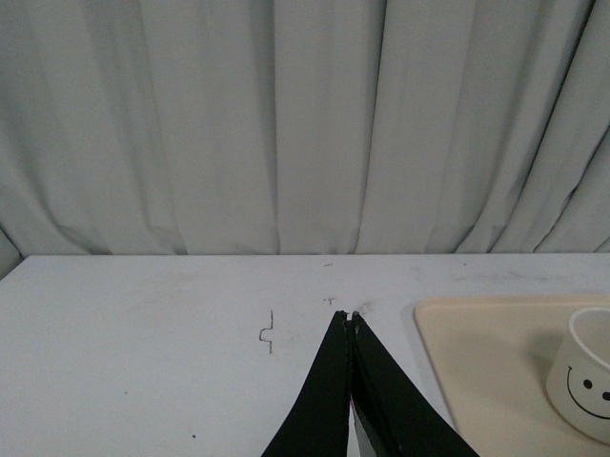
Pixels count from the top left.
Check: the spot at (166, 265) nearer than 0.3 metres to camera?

No.

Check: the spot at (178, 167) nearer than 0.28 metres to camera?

No.

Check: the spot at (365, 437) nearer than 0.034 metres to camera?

No.

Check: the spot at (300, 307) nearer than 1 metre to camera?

Yes.

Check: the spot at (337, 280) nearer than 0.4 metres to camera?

No.

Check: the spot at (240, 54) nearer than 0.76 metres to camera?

Yes.

